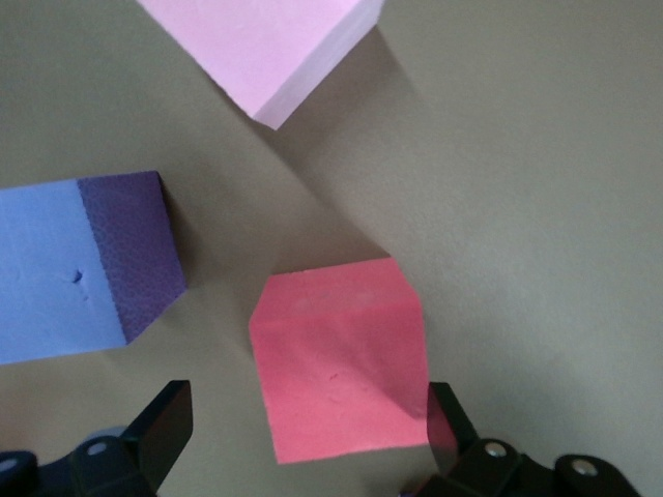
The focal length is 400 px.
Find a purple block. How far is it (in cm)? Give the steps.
Location: (90, 271)
Edges: (71, 180), (96, 349)
Size in the image = sqrt((96 - 71)**2 + (349 - 180)**2) = 171 px
Actual size ~ 5.8 cm
Distance = focal length * actual size / size in the image = 400 * 5.8 / 171 = 13.6 cm
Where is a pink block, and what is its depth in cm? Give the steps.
Location: (337, 331)
Edges: (258, 372), (425, 348)
Size in the image = sqrt((425 - 258)**2 + (372 - 348)**2) = 169 px
Actual size ~ 5.8 cm
Distance = focal length * actual size / size in the image = 400 * 5.8 / 169 = 13.7 cm
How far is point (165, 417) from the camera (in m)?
0.128
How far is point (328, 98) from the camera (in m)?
0.177
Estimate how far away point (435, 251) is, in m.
0.194
